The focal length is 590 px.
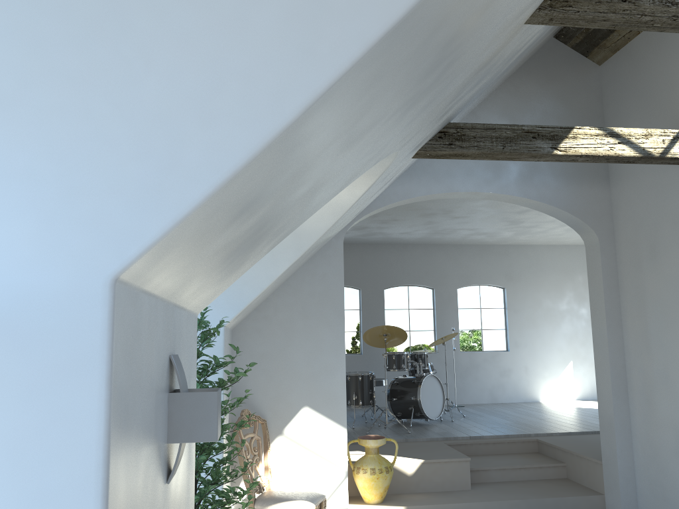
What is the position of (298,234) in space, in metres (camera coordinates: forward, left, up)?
(4.04, 0.28, 0.14)

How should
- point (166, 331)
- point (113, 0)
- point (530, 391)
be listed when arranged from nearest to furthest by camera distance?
point (113, 0) < point (166, 331) < point (530, 391)

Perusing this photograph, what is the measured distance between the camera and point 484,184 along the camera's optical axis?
18.9 ft

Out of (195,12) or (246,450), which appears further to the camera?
(246,450)

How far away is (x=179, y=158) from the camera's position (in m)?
0.98

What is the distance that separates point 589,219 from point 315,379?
3.14 meters

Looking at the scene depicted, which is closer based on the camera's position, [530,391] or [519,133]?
[519,133]

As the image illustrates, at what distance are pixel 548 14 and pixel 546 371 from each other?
945cm

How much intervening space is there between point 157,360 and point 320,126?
66cm

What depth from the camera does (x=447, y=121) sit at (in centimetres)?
427

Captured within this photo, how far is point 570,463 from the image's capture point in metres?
6.39

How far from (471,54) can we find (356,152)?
598mm

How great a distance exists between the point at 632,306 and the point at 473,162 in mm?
2048

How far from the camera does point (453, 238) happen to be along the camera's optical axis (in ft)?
34.1

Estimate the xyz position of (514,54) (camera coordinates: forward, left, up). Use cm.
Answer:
(385, -115, 131)

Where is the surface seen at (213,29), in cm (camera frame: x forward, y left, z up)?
(95, 20, 37)

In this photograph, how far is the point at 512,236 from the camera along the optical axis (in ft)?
33.8

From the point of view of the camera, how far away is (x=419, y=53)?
53.1 inches

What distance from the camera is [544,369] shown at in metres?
11.0

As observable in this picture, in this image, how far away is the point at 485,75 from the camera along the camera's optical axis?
134 inches

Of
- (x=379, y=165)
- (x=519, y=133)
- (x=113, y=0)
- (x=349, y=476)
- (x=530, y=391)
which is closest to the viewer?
(x=113, y=0)

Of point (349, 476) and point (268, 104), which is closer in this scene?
point (268, 104)

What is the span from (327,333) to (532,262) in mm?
7007
